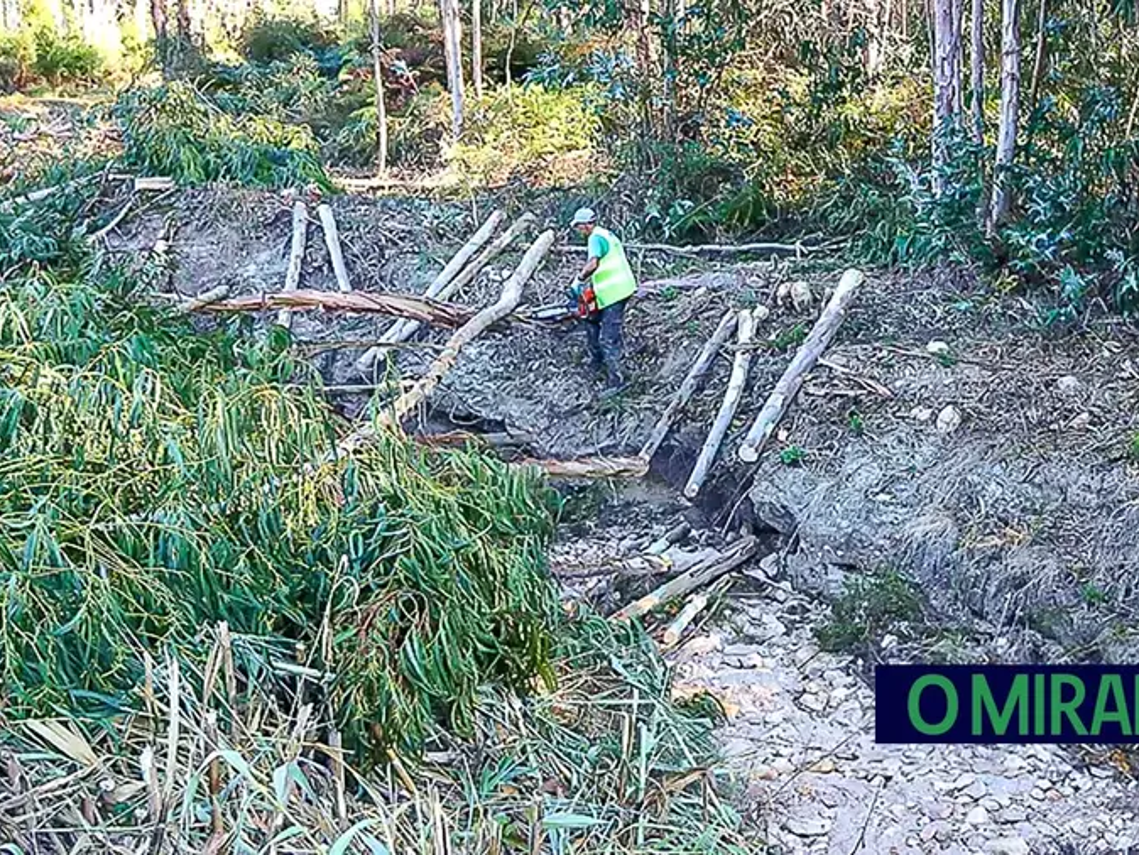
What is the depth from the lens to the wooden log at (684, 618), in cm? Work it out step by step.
Edge pixels: (703, 594), (663, 647)
Real size across the view: about 31.5 cm
Size in pixels = sqrt((703 - 663)^2 + (647 - 594)^2) = 66 px
Focal length: about 1310 px
Distance from the camera = focal length * real size / size in pixels = 1310 * 31.5 / 66 = 625.2 cm
